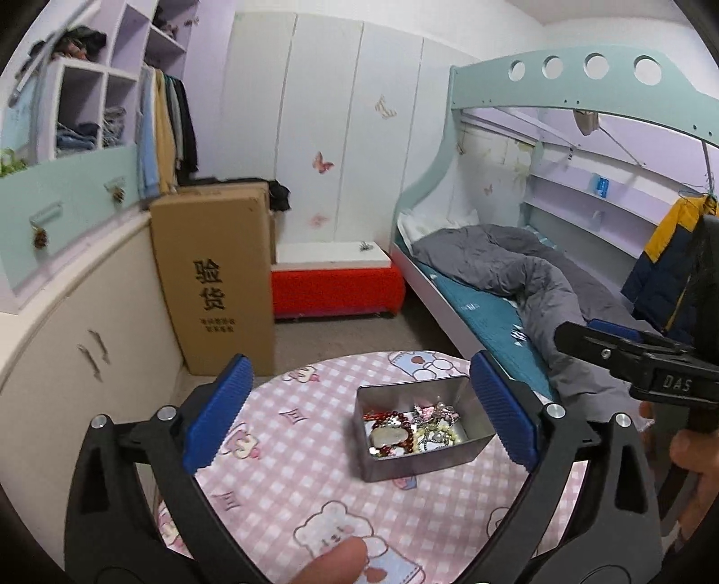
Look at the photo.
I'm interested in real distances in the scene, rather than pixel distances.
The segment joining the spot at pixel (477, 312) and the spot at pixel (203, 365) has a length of 49 in.
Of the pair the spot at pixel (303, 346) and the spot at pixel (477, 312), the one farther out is the spot at pixel (303, 346).
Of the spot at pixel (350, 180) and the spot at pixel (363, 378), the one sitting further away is the spot at pixel (350, 180).
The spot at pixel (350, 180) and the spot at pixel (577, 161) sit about 65 in from each other.
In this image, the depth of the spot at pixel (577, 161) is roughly 56 in.
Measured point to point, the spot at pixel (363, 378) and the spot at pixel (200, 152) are 57 in apart.
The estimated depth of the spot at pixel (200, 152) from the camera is 47 in.
